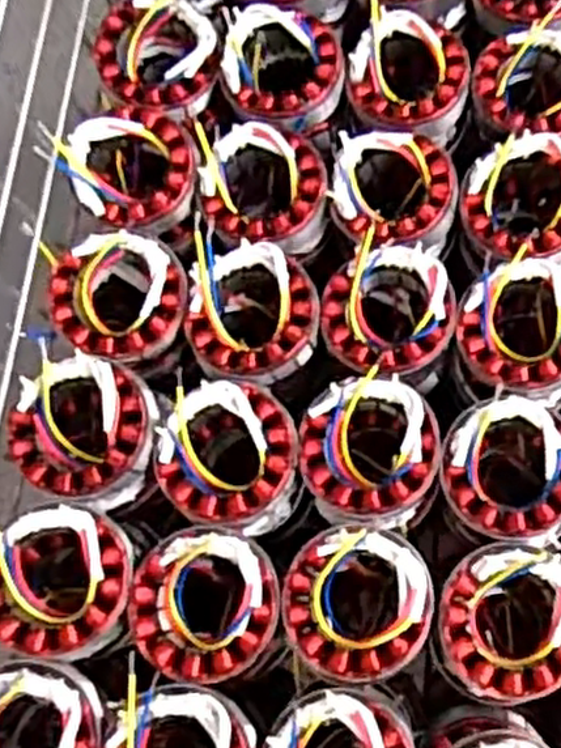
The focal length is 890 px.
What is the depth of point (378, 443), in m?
0.531
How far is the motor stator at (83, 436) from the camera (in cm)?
56.1
